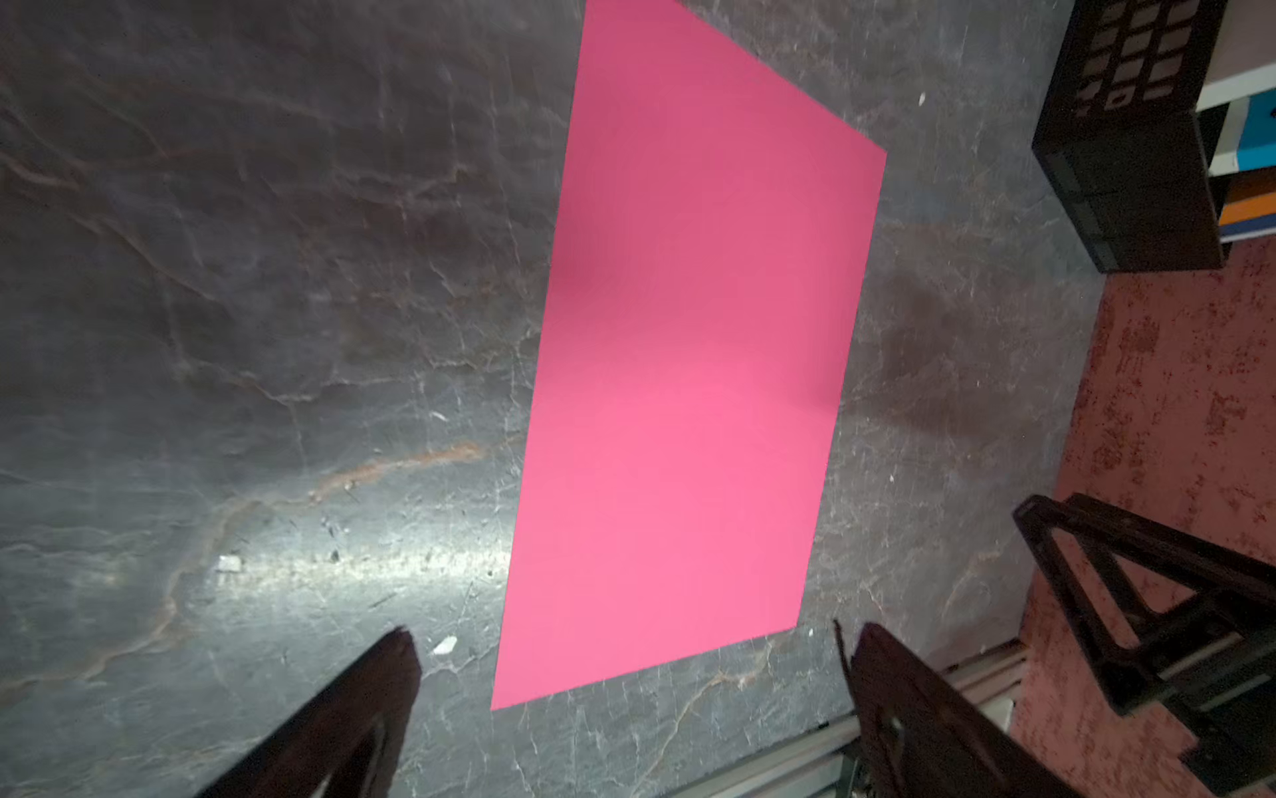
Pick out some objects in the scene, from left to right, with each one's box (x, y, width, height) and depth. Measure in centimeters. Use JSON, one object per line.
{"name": "pink paper sheet", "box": [492, 0, 393, 709], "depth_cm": 22.1}
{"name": "black plastic basket", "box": [1033, 0, 193, 273], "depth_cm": 34.7}

